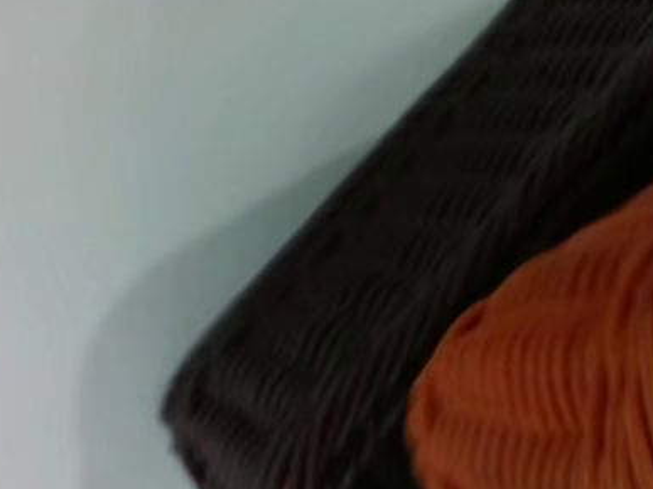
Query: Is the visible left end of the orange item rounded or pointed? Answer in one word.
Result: Rounded
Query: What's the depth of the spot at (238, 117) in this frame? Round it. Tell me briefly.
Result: Around 0.31 m.
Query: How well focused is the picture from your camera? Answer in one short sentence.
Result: The picture is blurry, with soft edges and little fine detail.
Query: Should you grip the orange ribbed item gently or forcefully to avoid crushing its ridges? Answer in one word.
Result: Gently
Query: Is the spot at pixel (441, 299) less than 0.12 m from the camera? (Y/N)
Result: N
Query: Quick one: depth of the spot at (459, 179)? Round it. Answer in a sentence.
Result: It's roughly 0.30 m from the lens.
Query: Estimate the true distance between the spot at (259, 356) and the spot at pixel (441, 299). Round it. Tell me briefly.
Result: About 0.06 m, straight-line.
